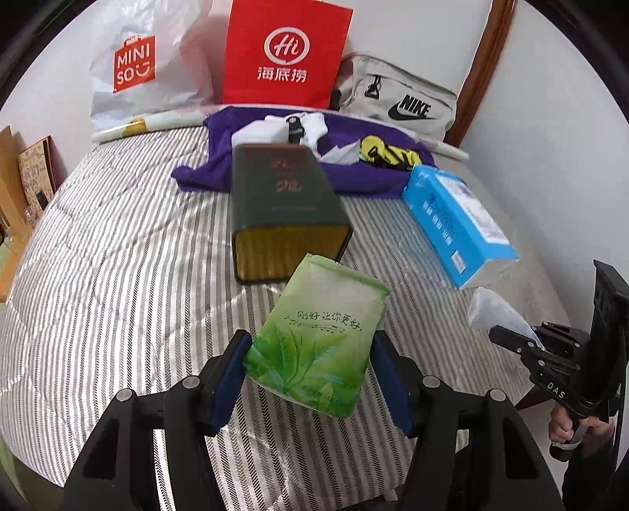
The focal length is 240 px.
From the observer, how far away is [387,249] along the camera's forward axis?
245 mm

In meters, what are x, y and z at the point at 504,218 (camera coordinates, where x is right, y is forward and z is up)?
(0.446, 0.412, 0.126)

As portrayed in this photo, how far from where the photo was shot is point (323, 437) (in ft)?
0.429

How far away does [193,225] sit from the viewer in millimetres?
211

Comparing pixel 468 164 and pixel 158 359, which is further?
pixel 468 164

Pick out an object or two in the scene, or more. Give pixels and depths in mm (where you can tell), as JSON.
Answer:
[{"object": "Nike bag", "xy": [401, 94], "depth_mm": 406}, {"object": "green tissue pack", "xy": [319, 338], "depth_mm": 107}, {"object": "red paper bag", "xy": [283, 55]}, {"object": "striped bed", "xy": [118, 275], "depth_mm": 161}, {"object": "dark green box", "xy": [283, 208], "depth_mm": 151}, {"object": "Miniso bag", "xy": [138, 71]}]

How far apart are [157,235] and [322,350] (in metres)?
0.191

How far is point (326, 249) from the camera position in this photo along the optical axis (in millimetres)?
174

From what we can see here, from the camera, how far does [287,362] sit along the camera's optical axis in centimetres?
10.1

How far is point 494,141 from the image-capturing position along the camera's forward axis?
1.658 ft

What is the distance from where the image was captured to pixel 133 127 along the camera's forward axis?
0.282 meters

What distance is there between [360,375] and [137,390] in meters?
0.145

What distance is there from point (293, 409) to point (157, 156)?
36.2 centimetres

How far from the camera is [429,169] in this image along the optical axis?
0.264 meters

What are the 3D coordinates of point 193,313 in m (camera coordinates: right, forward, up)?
(-0.086, 0.162, -0.030)

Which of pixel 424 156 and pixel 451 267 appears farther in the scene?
pixel 424 156

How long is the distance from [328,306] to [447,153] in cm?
61.7
